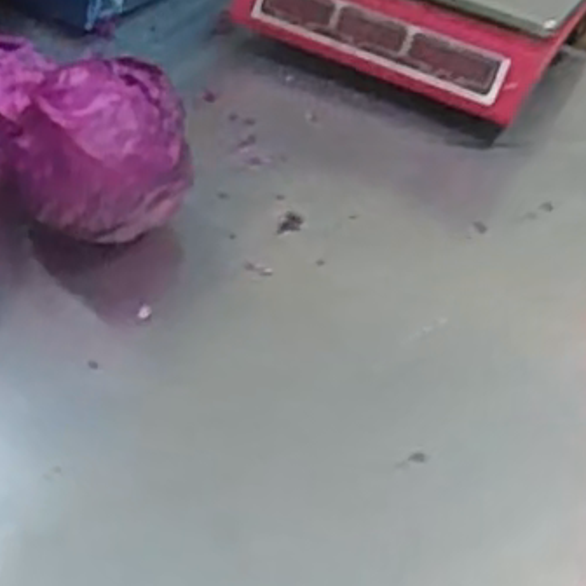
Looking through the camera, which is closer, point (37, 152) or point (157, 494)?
point (157, 494)

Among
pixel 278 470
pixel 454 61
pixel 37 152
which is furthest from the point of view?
pixel 454 61

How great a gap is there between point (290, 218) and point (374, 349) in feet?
0.504

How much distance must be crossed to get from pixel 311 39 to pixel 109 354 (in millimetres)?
469

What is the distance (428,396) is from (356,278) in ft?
0.410

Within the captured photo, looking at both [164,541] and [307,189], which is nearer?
[164,541]

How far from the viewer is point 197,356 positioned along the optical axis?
71.8 cm

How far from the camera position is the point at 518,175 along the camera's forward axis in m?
0.990

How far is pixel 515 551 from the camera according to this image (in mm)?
638

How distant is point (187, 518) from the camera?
613mm

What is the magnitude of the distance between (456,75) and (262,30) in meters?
0.193

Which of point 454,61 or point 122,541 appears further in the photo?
point 454,61

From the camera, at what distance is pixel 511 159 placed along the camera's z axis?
1.011m

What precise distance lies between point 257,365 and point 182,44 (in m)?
0.498

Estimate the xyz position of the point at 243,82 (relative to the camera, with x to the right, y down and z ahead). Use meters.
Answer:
(-0.049, -0.203, 1.058)

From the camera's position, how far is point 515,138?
1.039 metres

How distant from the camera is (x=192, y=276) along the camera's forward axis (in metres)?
0.781

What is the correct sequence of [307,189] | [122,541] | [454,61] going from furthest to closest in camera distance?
[454,61], [307,189], [122,541]

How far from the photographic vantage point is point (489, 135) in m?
1.011

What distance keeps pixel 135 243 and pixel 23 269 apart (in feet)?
0.274

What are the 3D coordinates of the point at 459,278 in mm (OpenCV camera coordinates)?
(123, -11, 841)

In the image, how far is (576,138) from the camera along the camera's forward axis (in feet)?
3.484

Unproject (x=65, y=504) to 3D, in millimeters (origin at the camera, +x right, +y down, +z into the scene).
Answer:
(-127, 118, 603)
